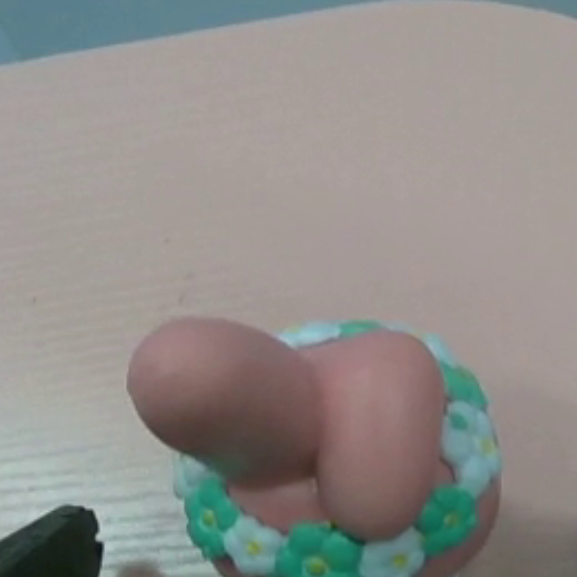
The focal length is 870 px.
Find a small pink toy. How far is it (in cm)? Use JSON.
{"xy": [336, 447], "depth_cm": 10.2}
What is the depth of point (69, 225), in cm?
20.0
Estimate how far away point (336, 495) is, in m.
0.103
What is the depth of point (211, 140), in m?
0.207
